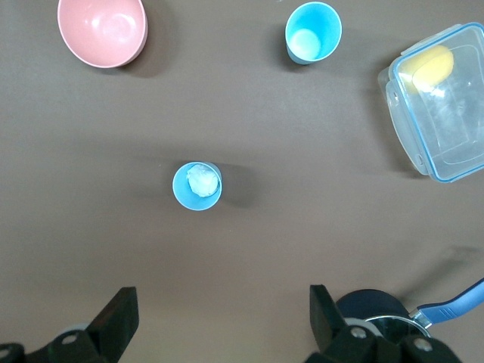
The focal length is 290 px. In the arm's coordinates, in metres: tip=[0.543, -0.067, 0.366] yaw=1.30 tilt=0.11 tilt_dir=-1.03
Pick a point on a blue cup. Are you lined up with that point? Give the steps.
Blue cup: at (189, 200)
Spot straight below the gripper: (250, 176)
Gap right in the image ≈ -0.100 m
Gap up in the image ≈ -0.031 m
Image right, in the arm's axes = (cos(yaw), sin(yaw)) = (cos(1.30), sin(1.30)) = (0.267, 0.964)
Image up, in the arm's axes = (-sin(yaw), cos(yaw)) = (-0.964, 0.267)
Move = gap right × image right + gap up × image up = -0.100 × (0.267, 0.964) + (-0.031) × (-0.964, 0.267) = (0.003, -0.105) m
Target = tip + move = (0.543, -0.067) + (0.003, -0.105) = (0.546, -0.172) m
Length of the move = √(0.003² + (-0.105)²) = 0.105 m
Lined up (within 0.02 m)? 0.105 ≥ 0.02, so no
